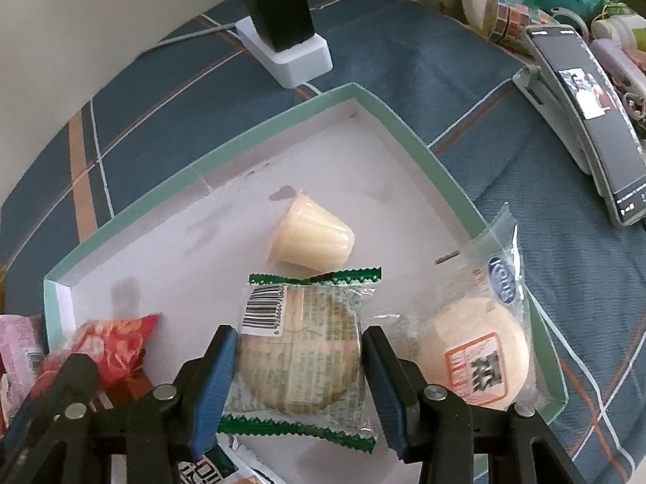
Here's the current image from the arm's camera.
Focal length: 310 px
What's the jelly cup's width? No need to be exact. Reply in plain English.
=> The physical width of the jelly cup comes out to 4 cm.
Check which of the round cake and the tray is farther from the camera. Reply in plain English.
=> Out of the round cake and the tray, the one further from the camera is the tray.
